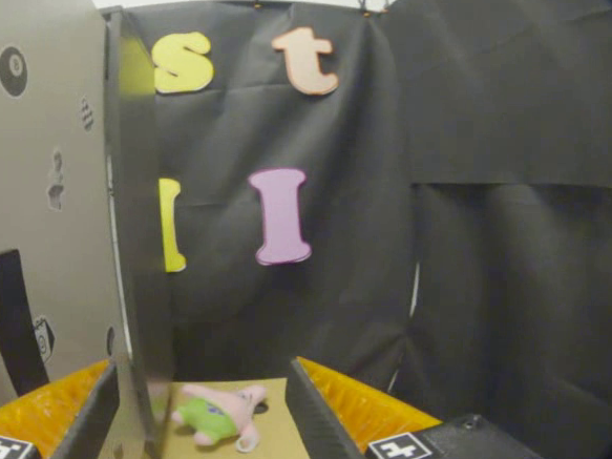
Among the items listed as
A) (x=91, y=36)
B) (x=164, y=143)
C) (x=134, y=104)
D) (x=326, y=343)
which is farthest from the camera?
(x=326, y=343)

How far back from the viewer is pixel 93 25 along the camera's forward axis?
32.2 cm

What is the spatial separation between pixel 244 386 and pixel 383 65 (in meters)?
1.256

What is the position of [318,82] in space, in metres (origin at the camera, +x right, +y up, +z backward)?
(0.072, 0.532, -1.018)

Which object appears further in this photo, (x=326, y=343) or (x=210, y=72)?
(x=326, y=343)

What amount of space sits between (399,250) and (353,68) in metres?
0.695

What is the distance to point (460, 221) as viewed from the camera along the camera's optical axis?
0.925 meters

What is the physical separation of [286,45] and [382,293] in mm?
977

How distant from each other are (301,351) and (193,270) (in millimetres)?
484

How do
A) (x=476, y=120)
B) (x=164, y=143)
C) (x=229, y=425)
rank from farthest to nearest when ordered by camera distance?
1. (x=164, y=143)
2. (x=476, y=120)
3. (x=229, y=425)

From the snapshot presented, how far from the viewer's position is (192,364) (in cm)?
102.6

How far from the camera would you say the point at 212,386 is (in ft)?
2.859

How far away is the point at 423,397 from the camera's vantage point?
3.311 ft

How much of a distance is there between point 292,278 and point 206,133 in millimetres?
570

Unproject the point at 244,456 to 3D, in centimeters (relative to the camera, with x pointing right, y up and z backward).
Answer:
(-8.7, -55.2, -57.8)

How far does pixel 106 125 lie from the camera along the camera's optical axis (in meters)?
0.392

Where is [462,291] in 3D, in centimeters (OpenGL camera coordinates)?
(47.0, -19.1, -91.9)

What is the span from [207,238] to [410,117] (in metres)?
0.799

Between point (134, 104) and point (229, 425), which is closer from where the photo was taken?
point (134, 104)

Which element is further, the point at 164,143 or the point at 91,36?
the point at 164,143

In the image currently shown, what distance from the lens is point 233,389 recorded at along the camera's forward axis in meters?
0.857

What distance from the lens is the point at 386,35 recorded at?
41.12 inches

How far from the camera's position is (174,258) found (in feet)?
3.215
